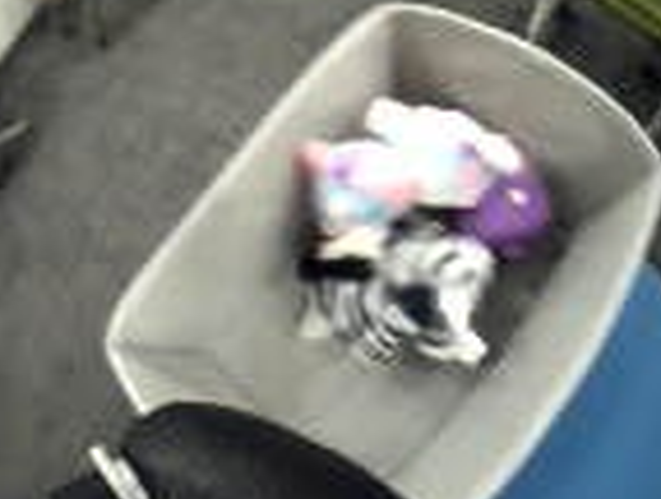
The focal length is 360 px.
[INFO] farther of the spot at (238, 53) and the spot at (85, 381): spot at (238, 53)
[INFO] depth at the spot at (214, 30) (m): 1.7
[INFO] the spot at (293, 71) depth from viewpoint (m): 1.5
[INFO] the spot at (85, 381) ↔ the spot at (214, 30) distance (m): 1.9
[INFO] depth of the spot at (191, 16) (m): 1.7
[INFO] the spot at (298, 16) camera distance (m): 1.6
